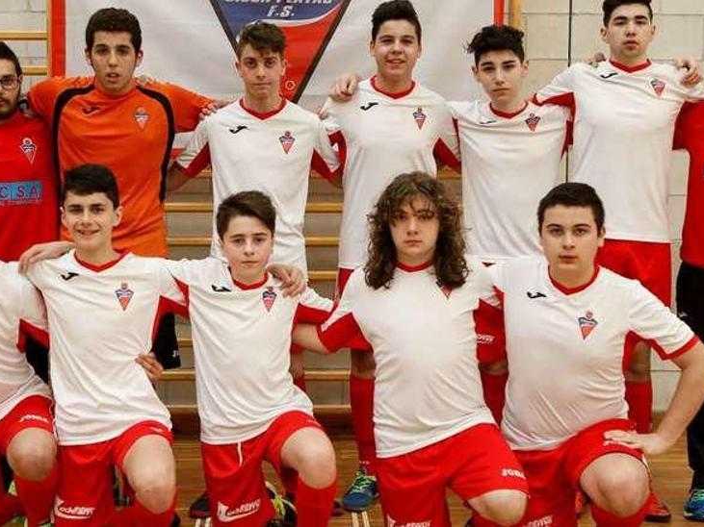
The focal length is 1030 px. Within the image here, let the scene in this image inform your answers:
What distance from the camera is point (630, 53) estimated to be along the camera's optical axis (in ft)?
11.9

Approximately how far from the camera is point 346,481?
3.98 meters

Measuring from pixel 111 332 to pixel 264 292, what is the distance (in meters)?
0.47

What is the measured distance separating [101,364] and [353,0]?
7.11 ft

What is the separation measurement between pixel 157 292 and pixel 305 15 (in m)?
1.82

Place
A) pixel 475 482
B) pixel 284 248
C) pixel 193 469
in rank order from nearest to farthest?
pixel 475 482 < pixel 284 248 < pixel 193 469

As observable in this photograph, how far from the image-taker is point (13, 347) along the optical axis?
3.04 meters

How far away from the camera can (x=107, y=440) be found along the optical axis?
2.91 m

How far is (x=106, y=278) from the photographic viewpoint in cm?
301

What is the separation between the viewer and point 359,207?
3.59 m

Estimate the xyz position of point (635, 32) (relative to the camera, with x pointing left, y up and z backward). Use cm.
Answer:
(-97, 80, -358)

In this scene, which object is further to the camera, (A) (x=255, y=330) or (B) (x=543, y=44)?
(B) (x=543, y=44)

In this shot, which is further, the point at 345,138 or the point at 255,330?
the point at 345,138

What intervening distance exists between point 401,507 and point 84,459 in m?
0.91

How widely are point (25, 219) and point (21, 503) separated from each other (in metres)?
1.04

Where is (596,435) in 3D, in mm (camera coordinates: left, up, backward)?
(-696, -490, -2967)

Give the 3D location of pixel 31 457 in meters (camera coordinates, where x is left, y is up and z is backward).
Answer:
(0.90, -0.55, -2.85)

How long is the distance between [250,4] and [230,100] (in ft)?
1.94

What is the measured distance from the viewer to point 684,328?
2.97 m

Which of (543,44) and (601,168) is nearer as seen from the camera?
(601,168)

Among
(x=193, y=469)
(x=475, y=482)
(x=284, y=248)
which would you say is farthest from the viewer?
(x=193, y=469)

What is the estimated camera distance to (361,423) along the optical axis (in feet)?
11.7

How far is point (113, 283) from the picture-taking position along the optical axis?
3015mm
